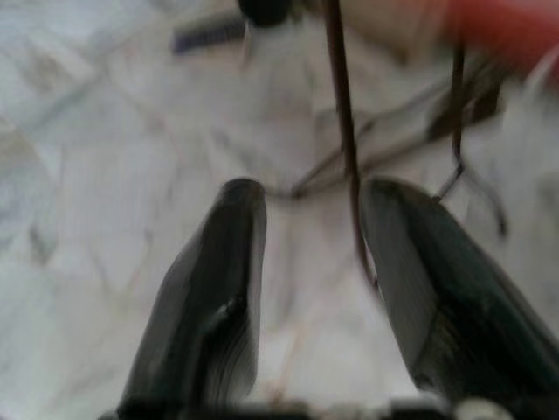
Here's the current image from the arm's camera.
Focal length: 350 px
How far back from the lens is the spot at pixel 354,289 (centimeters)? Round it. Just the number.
85
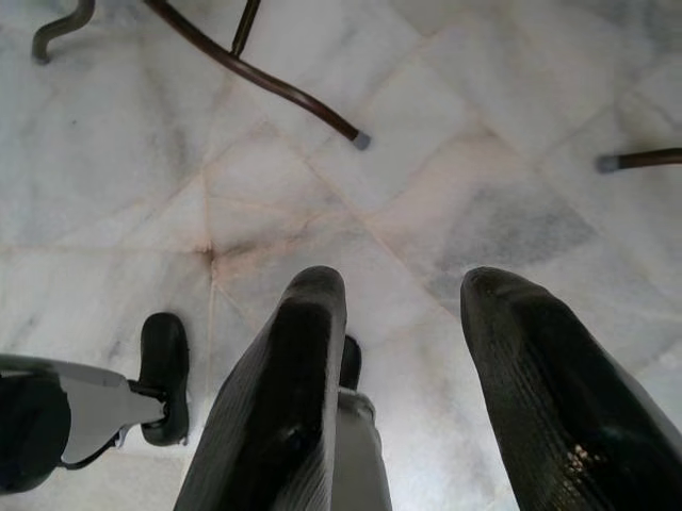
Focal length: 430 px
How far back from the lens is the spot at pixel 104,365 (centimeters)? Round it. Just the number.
69
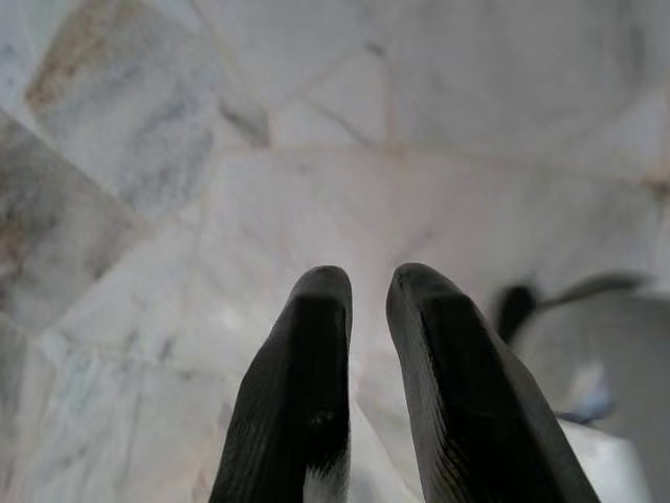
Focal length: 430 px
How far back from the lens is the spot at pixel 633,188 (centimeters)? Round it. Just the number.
60
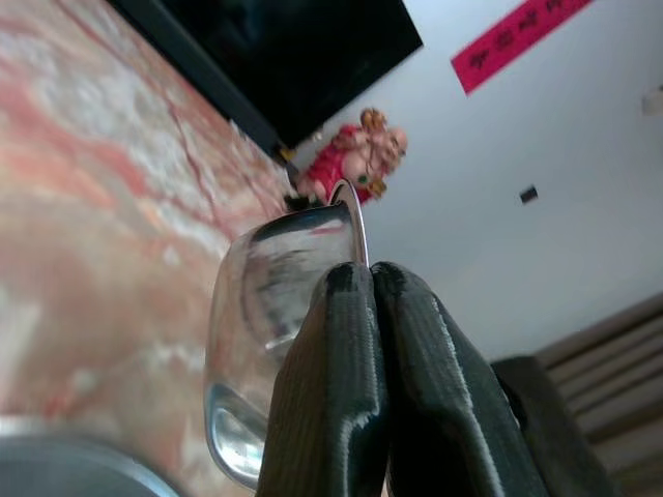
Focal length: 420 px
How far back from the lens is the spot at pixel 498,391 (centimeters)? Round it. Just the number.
6
